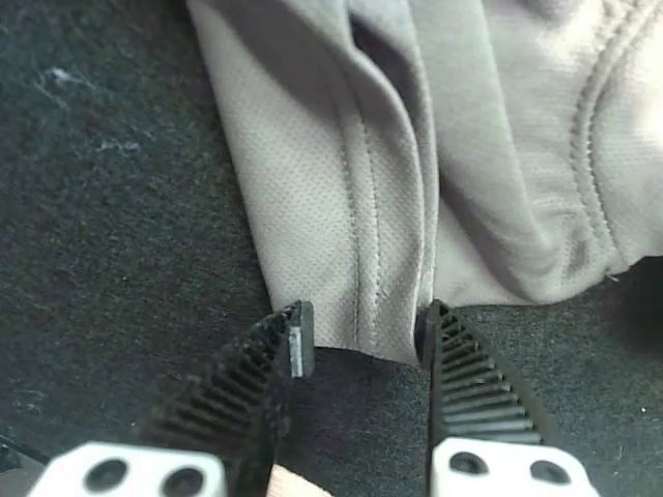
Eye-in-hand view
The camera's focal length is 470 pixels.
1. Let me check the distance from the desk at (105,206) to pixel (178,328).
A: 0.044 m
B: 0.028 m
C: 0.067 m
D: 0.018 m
A
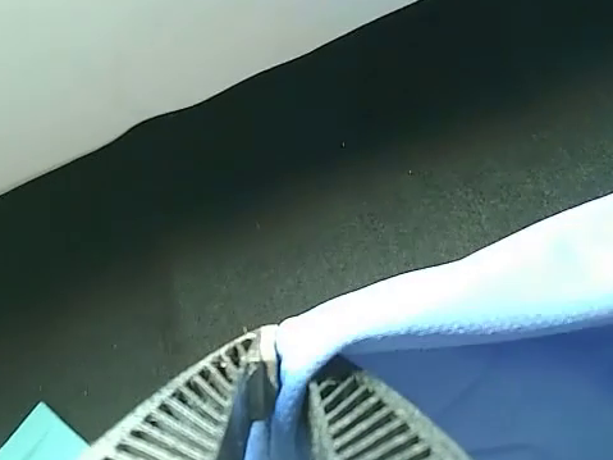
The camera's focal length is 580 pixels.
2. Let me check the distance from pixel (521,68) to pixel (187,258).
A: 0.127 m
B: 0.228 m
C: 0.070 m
B
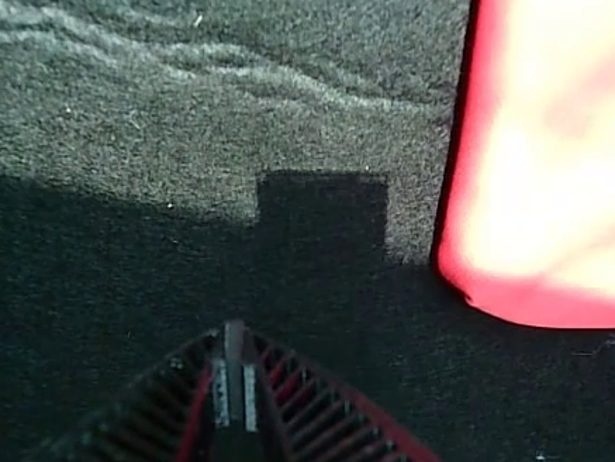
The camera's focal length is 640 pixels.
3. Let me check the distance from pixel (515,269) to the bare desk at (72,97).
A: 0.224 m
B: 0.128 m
B
